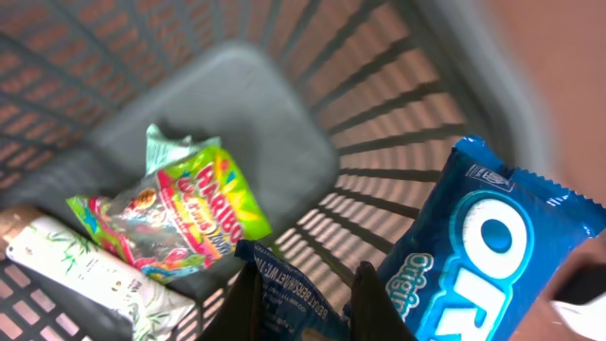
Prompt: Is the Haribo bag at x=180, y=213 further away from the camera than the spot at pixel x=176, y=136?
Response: no

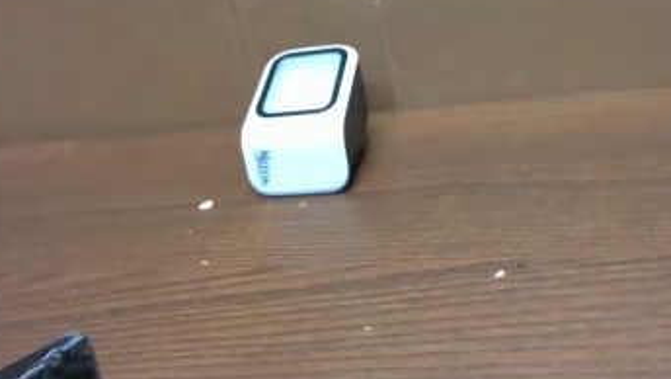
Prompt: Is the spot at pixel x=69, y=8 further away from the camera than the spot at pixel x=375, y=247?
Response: yes

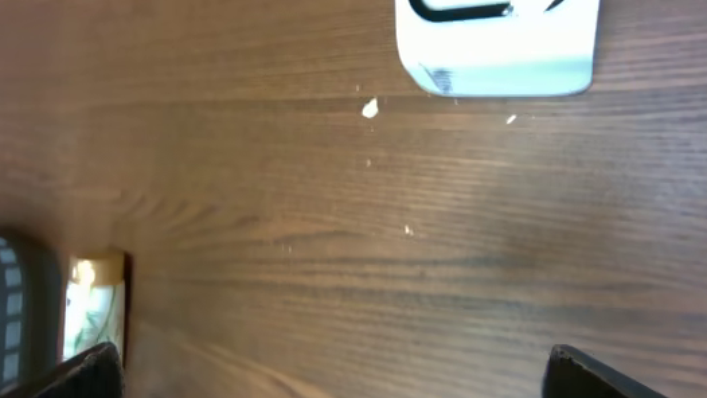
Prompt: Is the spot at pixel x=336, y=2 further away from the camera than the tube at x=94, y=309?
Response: no

